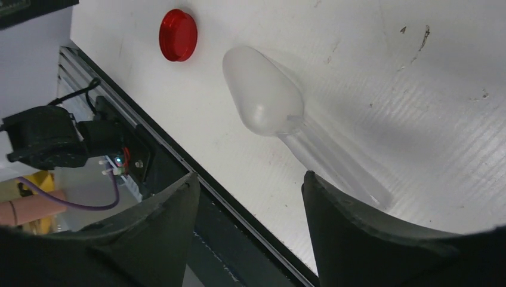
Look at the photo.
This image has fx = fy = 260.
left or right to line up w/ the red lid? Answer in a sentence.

Relative to the gripper, the red lid is on the left.

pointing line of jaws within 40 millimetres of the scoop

No.

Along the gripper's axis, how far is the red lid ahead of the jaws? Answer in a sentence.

The fingertips would come level with the red lid after a forward move of 254 millimetres.

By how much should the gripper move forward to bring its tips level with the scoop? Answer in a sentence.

The scoop lies ahead of the gripper tips, along the gripper axis, by 136 millimetres.

